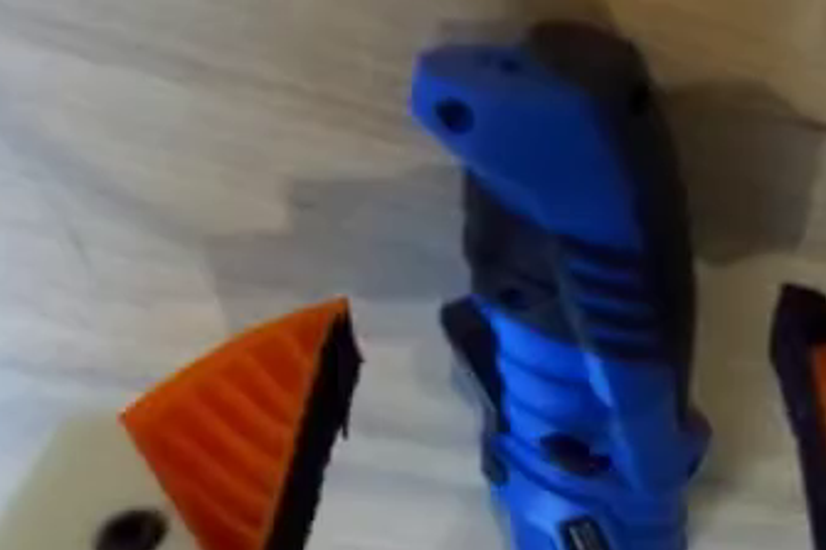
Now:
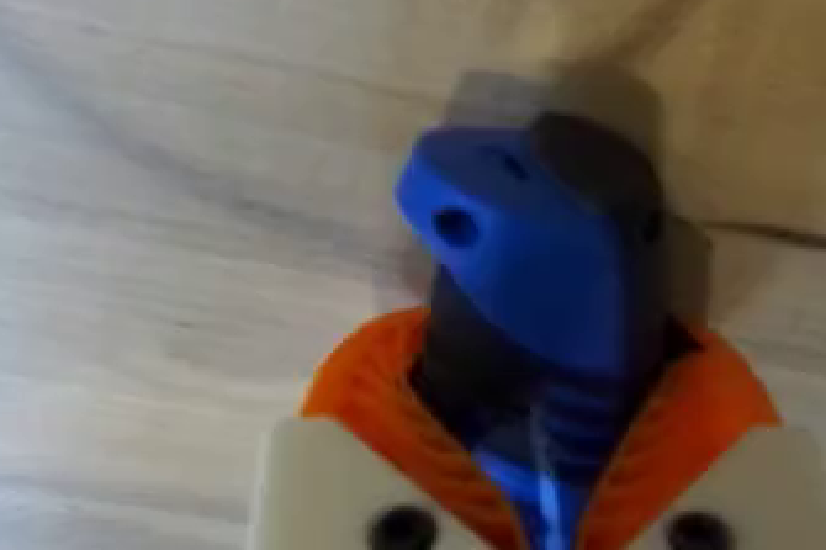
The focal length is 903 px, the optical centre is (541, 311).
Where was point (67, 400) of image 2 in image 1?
[160, 284]
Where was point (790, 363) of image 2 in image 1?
out of view
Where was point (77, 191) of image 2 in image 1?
[220, 54]
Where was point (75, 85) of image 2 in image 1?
out of view
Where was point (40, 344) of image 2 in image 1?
[144, 220]
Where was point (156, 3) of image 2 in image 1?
out of view
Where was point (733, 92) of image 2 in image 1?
out of view
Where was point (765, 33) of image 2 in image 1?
out of view
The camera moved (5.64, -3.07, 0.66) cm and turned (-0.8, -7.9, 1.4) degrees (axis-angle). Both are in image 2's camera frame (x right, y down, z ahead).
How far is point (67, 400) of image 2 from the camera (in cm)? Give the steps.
Same point in image 1: (160, 284)
Lens distortion: small
Without the rotation = (160, 284) rotated by (0.8, 7.9, -1.4) degrees = (299, 280)
Shift in x = 299 − 67 = 232 px
Pixels from centre = 299 − 541 = -242 px
Depth = (focal length × move right − pixels from centre × move ahead) / shift = (903 × 5.64 − (-242) × 0.66) / 232 = (5092.92 − (-159.72)) / 232 = 5252.64 / 232 = 22.6 cm
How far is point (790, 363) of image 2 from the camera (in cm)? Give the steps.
Same point in image 1: out of view, so can't triangulate
Depth ≈ 22.3 cm
